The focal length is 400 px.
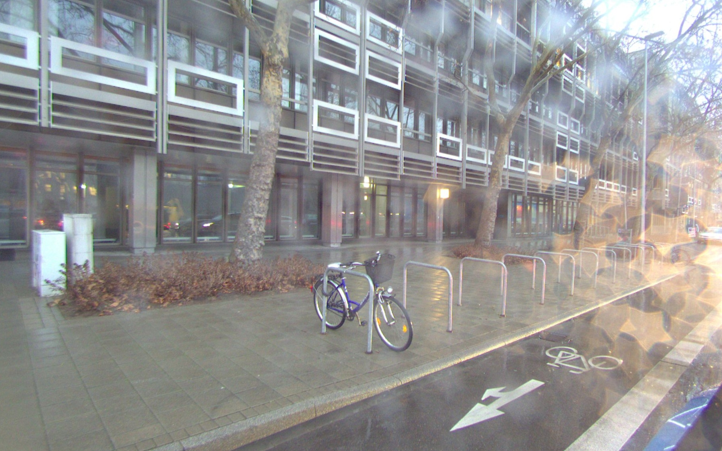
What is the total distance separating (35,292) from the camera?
663 cm

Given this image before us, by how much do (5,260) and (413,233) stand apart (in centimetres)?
1960

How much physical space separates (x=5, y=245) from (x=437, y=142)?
16.8m

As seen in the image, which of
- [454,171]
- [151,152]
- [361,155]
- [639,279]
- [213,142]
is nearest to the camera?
[639,279]

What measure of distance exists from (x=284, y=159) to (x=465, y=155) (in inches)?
412

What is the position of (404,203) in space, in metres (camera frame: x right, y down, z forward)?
(2.62, -1.27, 24.10)

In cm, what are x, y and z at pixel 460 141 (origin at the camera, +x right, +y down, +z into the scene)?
(527, -427, 2102)

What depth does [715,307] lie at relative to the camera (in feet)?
24.7

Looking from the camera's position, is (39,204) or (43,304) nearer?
(43,304)

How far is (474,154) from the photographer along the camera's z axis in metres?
23.6

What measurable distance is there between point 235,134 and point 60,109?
4.72 meters

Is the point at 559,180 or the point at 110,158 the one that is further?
the point at 559,180

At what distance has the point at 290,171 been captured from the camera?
58.7ft

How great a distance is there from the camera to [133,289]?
5789 millimetres

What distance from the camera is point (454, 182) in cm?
2226

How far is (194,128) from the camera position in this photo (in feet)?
41.0

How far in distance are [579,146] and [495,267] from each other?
85.2 ft

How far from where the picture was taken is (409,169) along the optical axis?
19553 millimetres

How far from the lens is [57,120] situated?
400 inches

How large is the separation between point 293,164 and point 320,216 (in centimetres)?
500

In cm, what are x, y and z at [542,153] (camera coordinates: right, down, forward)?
(1276, -486, 2787)

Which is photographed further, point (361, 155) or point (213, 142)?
point (361, 155)

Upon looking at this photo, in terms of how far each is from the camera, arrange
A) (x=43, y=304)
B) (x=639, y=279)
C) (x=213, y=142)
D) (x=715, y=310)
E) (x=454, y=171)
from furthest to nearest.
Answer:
(x=454, y=171), (x=213, y=142), (x=639, y=279), (x=715, y=310), (x=43, y=304)
